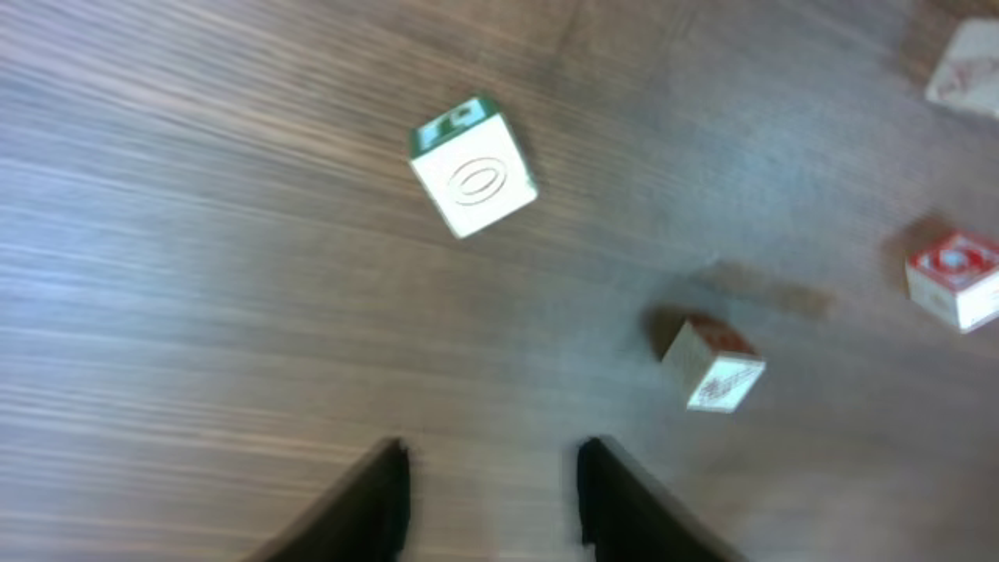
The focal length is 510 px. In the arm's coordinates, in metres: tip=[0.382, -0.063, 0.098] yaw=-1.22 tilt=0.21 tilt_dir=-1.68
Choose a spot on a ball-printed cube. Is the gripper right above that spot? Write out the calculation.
Ball-printed cube: pixel (465, 163)
Spot straight below the gripper: (442, 214)
Gap right in the image: about 0.006 m
Gap up in the image: about 0.030 m
Image right, in the arm's axes = (cos(yaw), sin(yaw)) = (cos(-1.22), sin(-1.22)) = (0.344, -0.939)
Image up, in the arm's axes = (-sin(yaw), cos(yaw)) = (0.939, 0.344)
Move = gap right * image right + gap up * image up = 0.006 * (0.344, -0.939) + 0.030 * (0.939, 0.344) = (0.030, 0.005) m
New position = tip + move = (0.382, -0.063) + (0.030, 0.005) = (0.412, -0.058) m
Length of the move = sqrt(0.030^2 + 0.005^2) = 0.030 m
Lined up (within 0.02 m)? 0.030 >= 0.02, so no
